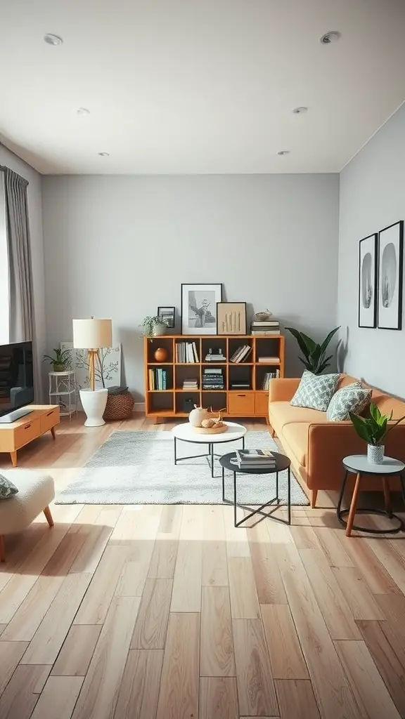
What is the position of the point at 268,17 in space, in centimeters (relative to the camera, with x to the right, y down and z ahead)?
(36, -185, 288)

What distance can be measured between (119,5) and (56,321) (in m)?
4.08

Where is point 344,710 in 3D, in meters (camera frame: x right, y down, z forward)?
(0.43, 1.07, 1.62)

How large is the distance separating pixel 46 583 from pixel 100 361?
4.02 meters

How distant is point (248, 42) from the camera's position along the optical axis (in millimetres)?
3131

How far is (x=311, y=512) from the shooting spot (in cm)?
325

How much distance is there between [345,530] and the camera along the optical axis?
297 centimetres

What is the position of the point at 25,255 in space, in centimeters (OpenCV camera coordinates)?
(-186, -109, 558)

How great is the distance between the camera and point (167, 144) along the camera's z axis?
199 inches

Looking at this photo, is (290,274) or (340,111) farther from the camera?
(290,274)

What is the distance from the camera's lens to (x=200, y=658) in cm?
187

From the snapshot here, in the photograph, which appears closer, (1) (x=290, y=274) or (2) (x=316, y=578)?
(2) (x=316, y=578)

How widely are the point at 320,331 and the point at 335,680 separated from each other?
15.8ft

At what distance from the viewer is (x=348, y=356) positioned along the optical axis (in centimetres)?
570

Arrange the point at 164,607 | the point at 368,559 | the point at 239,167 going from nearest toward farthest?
1. the point at 164,607
2. the point at 368,559
3. the point at 239,167

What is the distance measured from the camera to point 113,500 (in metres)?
3.45

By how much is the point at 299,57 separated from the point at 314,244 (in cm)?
298

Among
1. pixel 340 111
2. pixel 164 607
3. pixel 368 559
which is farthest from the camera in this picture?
pixel 340 111

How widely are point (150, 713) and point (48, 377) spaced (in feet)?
16.7

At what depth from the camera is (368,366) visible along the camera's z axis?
4930 mm

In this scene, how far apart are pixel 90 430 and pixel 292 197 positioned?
137 inches

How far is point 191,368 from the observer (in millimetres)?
6301

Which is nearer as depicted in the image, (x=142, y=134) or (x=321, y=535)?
(x=321, y=535)
